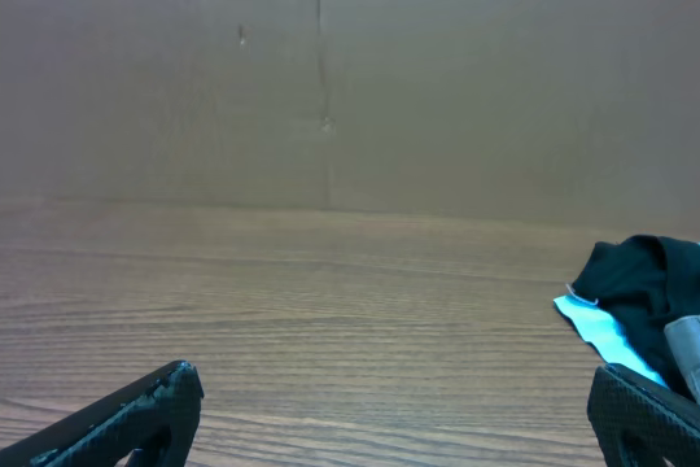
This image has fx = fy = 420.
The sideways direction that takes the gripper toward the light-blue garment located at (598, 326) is right.
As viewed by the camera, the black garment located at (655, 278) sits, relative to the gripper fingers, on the right.
